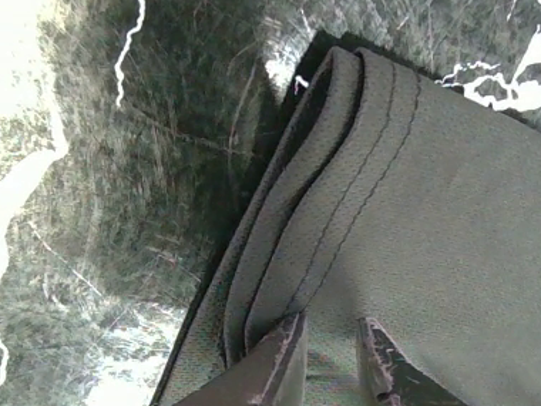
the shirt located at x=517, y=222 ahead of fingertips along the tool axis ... 1 in
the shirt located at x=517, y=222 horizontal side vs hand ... right
